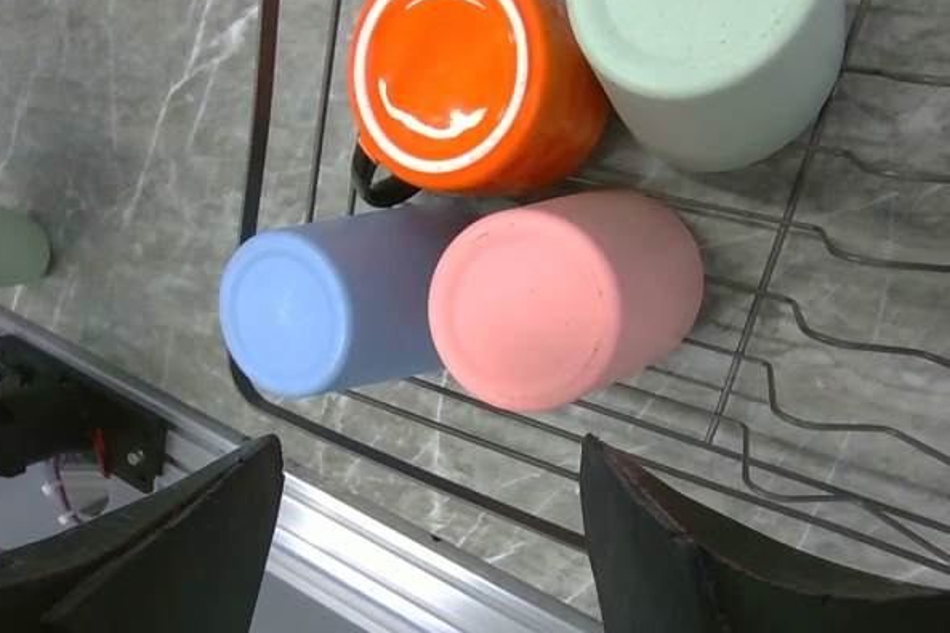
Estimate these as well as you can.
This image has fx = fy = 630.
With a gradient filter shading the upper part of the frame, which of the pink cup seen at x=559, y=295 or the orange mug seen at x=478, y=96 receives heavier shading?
the orange mug
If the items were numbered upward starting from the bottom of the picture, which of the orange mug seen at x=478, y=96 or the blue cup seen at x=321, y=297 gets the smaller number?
the blue cup
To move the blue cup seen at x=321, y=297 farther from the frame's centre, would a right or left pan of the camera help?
right
